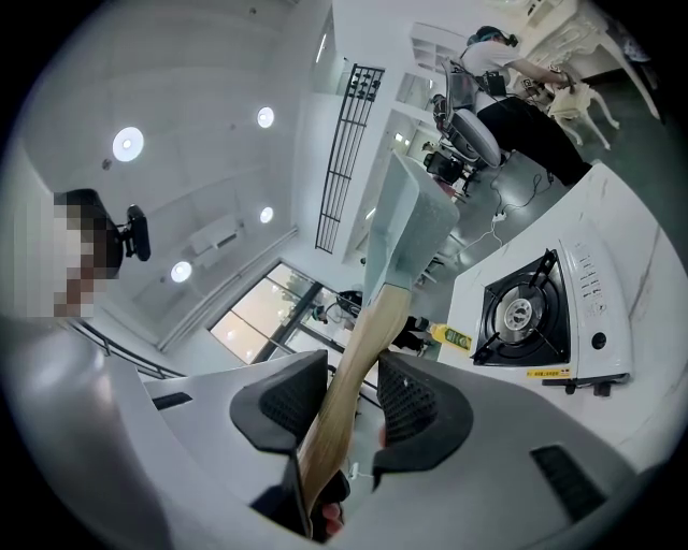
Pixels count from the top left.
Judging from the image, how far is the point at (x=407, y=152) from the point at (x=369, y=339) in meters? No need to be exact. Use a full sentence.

distance from the point at (x=407, y=152) to the point at (x=369, y=339) is roughly 5.6 meters

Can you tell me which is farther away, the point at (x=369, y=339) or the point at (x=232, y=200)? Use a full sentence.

Given the point at (x=369, y=339) and the point at (x=232, y=200), the farther one from the lens is the point at (x=232, y=200).

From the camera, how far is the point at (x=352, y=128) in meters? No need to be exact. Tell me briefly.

The point at (x=352, y=128) sits 3.2 meters from the camera.

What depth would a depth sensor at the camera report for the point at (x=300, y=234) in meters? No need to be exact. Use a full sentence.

The distance between the camera and the point at (x=300, y=234) comes out to 5.9 meters.

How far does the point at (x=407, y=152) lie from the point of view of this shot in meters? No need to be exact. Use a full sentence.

Measured from the camera, the point at (x=407, y=152) is 4.0 meters away.

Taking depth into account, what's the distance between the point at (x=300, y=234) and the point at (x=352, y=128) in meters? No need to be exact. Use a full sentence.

The distance separating the point at (x=300, y=234) and the point at (x=352, y=128) is roughly 3.9 meters.

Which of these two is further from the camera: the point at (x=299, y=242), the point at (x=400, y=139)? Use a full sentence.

Seen from the camera, of the point at (x=299, y=242) and the point at (x=400, y=139) the further one is the point at (x=299, y=242).

